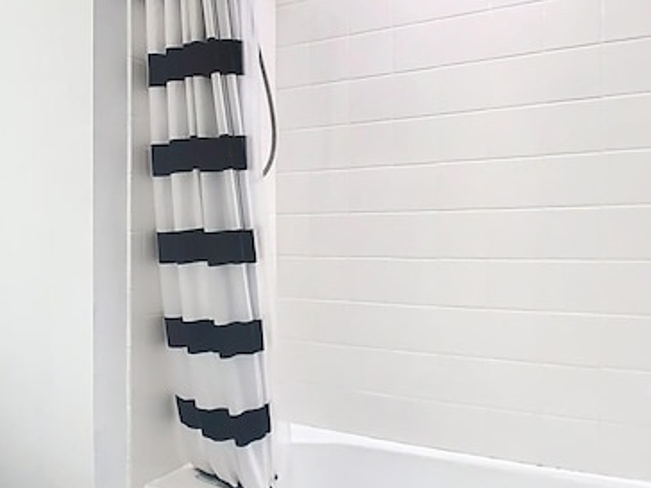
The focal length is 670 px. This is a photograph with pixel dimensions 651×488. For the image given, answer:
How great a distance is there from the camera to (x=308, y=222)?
95.0 inches

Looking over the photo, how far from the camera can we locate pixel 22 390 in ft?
5.72

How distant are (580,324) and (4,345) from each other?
1621 mm

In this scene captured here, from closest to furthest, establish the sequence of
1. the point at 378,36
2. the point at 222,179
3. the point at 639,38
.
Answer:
the point at 222,179, the point at 639,38, the point at 378,36

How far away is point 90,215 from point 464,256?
1146 millimetres

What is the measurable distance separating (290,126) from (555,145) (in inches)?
35.4

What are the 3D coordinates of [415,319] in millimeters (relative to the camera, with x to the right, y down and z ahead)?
(287, 243, 2227)

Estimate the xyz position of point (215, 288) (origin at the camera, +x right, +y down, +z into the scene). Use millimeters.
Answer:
(-273, 110, 1641)

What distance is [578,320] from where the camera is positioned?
2.01 m

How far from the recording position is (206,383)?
1671 mm

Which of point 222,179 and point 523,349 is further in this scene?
point 523,349

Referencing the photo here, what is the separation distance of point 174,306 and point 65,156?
18.7 inches

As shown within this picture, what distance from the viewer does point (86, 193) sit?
1.62 metres

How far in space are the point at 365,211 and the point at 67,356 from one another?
1098mm

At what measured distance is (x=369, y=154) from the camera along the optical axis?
7.53ft

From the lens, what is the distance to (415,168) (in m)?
2.22

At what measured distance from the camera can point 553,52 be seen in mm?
2021

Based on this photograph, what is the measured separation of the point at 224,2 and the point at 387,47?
0.80 m

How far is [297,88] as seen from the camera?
242 cm

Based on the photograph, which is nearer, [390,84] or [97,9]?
[97,9]

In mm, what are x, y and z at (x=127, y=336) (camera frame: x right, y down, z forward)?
(-513, 242, 1701)

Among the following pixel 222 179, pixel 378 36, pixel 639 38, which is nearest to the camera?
pixel 222 179
